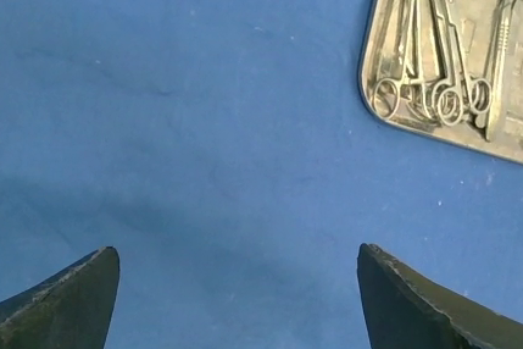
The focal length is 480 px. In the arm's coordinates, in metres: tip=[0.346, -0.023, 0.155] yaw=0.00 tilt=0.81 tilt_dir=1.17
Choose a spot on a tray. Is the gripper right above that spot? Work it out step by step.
Tray: pixel (365, 78)
Spot straight below the gripper: (154, 189)
Gap right in the image: about 0.143 m
Gap up in the image: about 0.069 m
Image right, in the arm's axes = (cos(yaw), sin(yaw)) = (cos(0.00), sin(0.00)) = (1.000, 0.000)
Image up, in the arm's axes = (-sin(yaw), cos(yaw)) = (0.000, 1.000)
Move = gap right * image right + gap up * image up = 0.143 * (1.000, 0.000) + 0.069 * (0.000, 1.000) = (0.143, 0.069) m
Goal = tip + move = (0.346, -0.023) + (0.143, 0.069) = (0.489, 0.046) m
Distance to move = sqrt(0.143^2 + 0.069^2) = 0.159 m
Lined up (within 0.02 m)? 0.159 >= 0.02, so no
